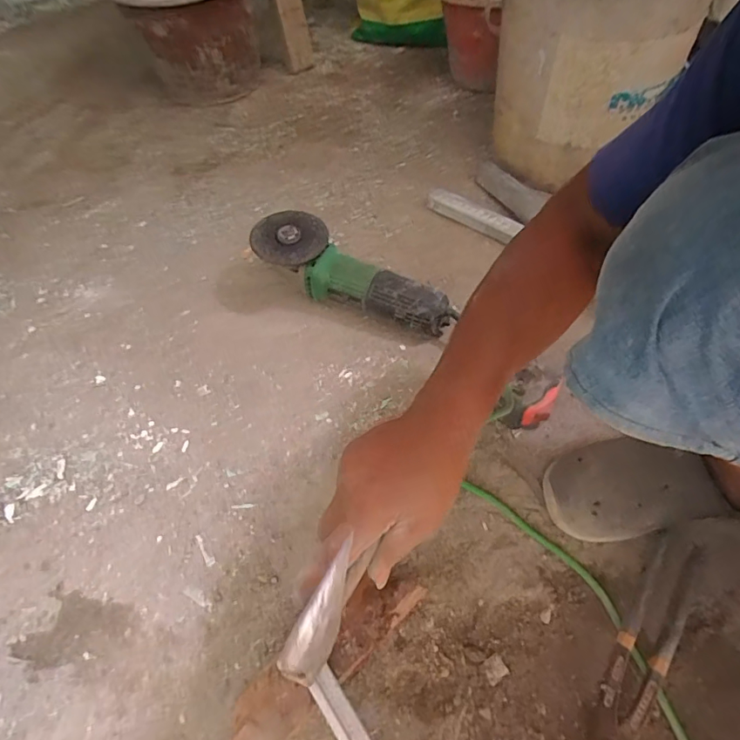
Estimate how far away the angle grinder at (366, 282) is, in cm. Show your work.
Edge pixels: (256, 223), (442, 336)
Actual span ≈ 28.5 cm
Apparent span = sqrt((442 - 256)^2 + (336 - 223)^2) = 218 px
Focal length ≈ 490 px
Depth = focal length * actual span / apparent span = 490 * 28.5 / 218 = 64.1 cm
